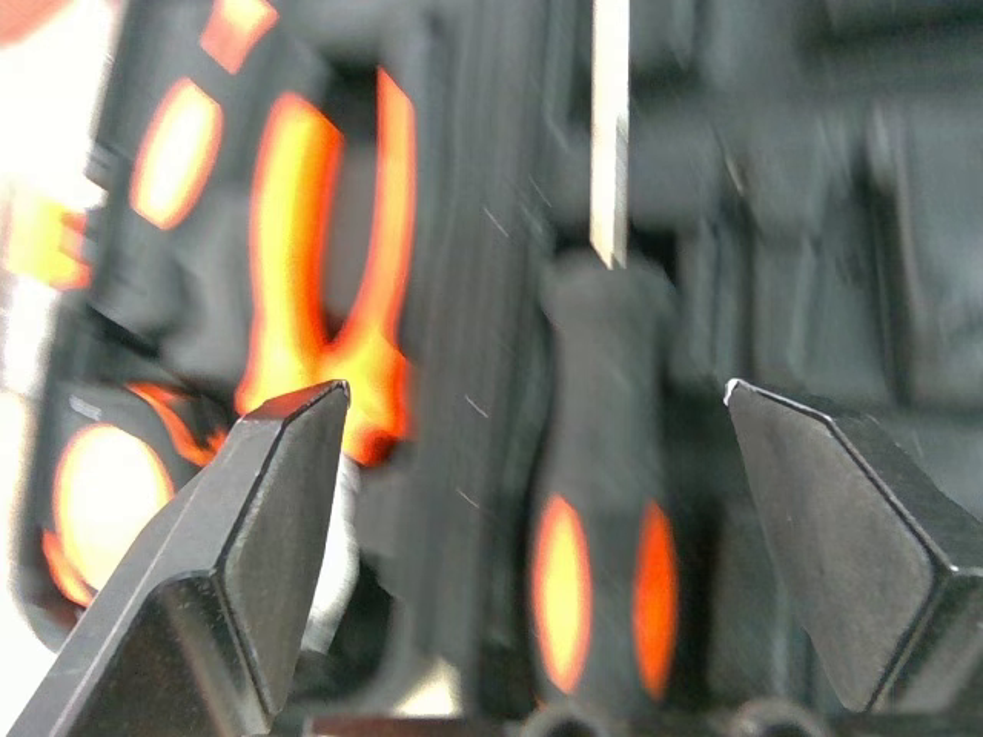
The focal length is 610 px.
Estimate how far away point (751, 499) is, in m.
0.101
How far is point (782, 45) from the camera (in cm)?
11.5
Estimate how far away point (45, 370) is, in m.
0.174
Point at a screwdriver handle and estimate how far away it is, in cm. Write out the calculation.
Pixel: (602, 575)
Edges: (603, 267), (603, 708)
Span in pixels = 708 − 267 = 441 px
True span ≈ 7.7 cm
Distance = focal length × true span ÷ span in pixels = 610 × 7.7 ÷ 441 = 10.7 cm
